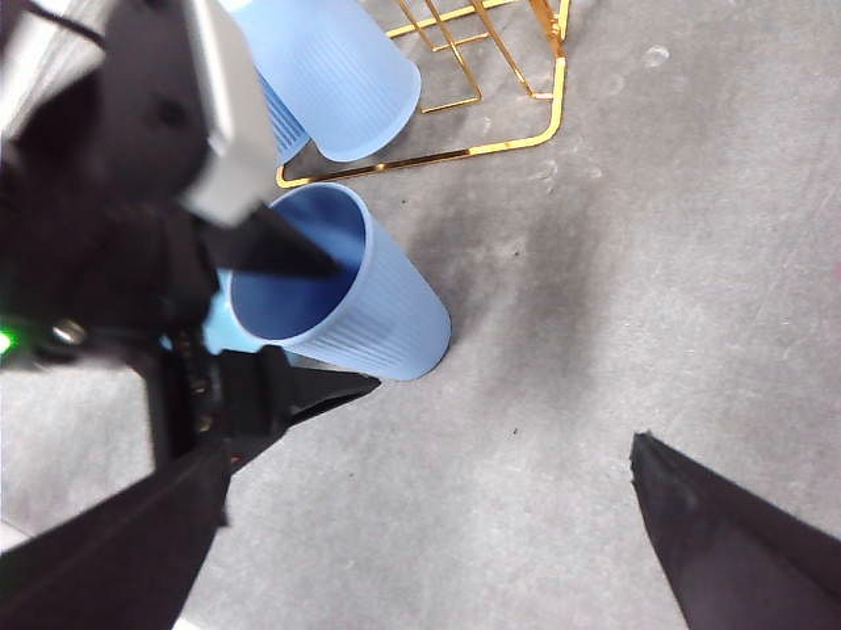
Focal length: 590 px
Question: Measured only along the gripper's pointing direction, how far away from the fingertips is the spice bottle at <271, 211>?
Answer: Spice bottle not visible

Question: Sideways adjustment for the cup at <388, 330>?
Answer: 0.021 m left

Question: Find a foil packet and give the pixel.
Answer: Foil packet not found

